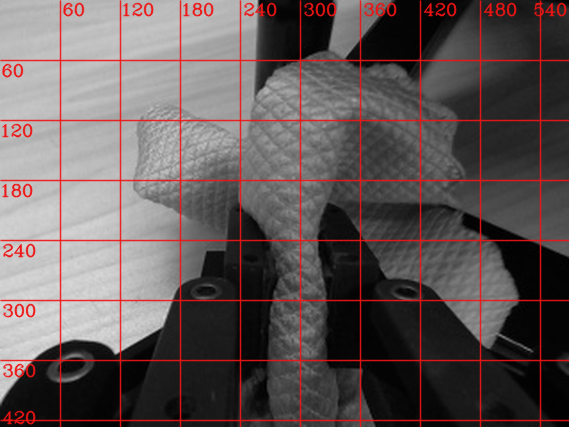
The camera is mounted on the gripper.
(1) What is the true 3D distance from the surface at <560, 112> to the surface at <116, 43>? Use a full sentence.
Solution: As the crow flies, the surface at <560, 112> to the surface at <116, 43> is 21.6 cm.
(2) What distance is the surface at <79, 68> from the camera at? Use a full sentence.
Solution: From the viewpoint of this photo, the surface at <79, 68> is 18.1 cm away.
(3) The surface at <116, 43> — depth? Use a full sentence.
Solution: Seen from the camera, the surface at <116, 43> lies at a depth of 19.4 cm.
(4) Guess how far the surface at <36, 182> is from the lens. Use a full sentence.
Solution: From the viewpoint of this photo, the surface at <36, 182> is 14.1 cm away.
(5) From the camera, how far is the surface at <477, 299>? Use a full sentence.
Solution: Measured from the camera, the surface at <477, 299> is 10.0 cm away.
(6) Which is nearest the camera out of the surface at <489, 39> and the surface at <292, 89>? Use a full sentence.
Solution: For the surface at <489, 39> versus the surface at <292, 89>, closer to the camera is the surface at <292, 89>.
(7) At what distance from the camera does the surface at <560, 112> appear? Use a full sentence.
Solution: The distance from the camera to the surface at <560, 112> is 18.4 cm.
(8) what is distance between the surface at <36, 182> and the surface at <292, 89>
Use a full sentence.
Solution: Measured in 3D, the distance from the surface at <36, 182> to the surface at <292, 89> is 11.4 cm.
